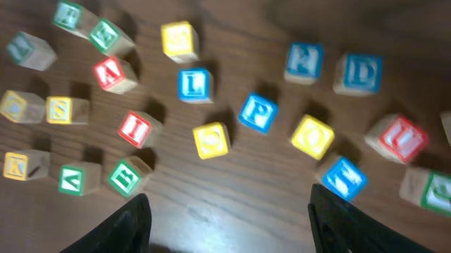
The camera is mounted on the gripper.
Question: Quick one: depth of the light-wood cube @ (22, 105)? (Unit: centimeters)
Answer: 26.6 cm.

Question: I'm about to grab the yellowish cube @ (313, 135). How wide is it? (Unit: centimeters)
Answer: I'd say 3.2 cm.

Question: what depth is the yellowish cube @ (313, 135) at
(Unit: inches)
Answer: Approximately 8.4 in.

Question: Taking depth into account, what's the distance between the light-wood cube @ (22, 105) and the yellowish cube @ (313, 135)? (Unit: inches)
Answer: Looks like 12.8 in.

